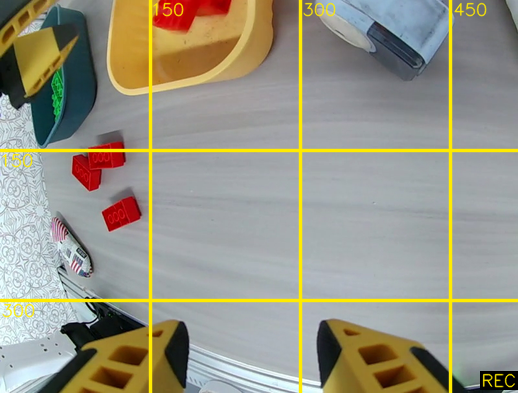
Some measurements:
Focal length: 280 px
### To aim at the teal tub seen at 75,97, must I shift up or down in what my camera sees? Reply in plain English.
In the wrist camera image, pointing straight at the teal tub seen at 75,97 requires the gripper to move up.

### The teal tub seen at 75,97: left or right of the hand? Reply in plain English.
With respect to the fingers, the teal tub seen at 75,97 is located on the left.

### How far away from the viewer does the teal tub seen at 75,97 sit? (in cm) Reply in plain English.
The teal tub seen at 75,97 has a depth from the camera of 28.2 centimetres.

